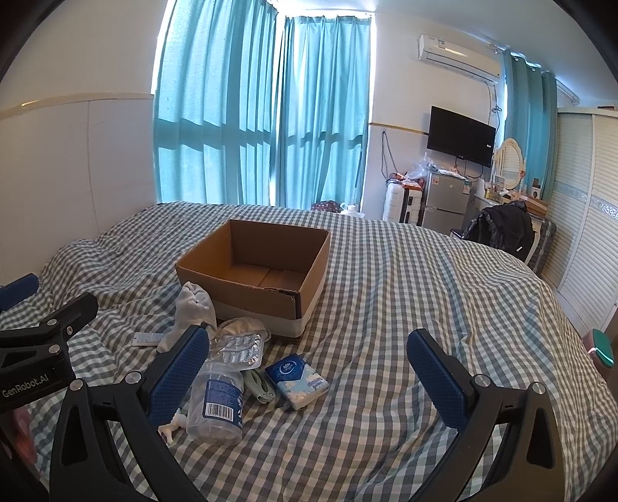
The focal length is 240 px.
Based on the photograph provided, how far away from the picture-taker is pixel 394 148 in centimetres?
197.9

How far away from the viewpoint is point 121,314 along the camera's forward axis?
13.82 inches

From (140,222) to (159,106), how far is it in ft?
1.930

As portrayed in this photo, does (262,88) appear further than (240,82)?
Yes

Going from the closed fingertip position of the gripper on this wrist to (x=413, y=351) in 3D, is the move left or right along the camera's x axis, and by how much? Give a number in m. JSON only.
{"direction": "right", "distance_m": 0.047}

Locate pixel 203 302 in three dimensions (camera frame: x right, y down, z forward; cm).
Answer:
(-13.8, 5.7, 28.8)

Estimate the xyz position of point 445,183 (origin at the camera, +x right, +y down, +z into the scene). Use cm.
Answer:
(112.6, -62.7, 166.6)

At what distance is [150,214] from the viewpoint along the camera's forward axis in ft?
2.417

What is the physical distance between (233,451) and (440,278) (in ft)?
1.660

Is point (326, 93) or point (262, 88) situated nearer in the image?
point (262, 88)

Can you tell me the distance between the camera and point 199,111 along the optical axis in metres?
1.041

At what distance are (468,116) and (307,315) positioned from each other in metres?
2.473

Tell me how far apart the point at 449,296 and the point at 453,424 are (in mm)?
436

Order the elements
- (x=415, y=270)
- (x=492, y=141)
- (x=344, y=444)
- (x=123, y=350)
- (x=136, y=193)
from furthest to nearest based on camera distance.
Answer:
(x=492, y=141) → (x=136, y=193) → (x=415, y=270) → (x=123, y=350) → (x=344, y=444)

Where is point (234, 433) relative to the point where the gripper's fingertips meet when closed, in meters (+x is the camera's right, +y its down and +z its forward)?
(-0.074, 0.136, 0.052)

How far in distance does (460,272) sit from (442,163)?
1901 millimetres

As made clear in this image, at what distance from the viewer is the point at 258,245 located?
49.5 centimetres

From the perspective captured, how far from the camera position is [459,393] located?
0.193 ft

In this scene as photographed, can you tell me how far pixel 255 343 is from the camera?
0.946 ft

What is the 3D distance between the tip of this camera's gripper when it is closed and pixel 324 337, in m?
0.259

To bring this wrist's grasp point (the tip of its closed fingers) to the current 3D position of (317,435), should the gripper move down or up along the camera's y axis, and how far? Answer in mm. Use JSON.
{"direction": "down", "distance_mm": 153}

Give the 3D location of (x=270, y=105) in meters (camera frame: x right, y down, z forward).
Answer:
(-0.364, -1.485, 1.929)

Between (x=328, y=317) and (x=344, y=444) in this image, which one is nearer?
(x=344, y=444)

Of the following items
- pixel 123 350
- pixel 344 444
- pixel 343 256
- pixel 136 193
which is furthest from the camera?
pixel 136 193

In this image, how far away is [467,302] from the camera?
1.261 feet

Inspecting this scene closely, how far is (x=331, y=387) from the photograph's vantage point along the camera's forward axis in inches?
10.99

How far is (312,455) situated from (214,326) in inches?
8.13
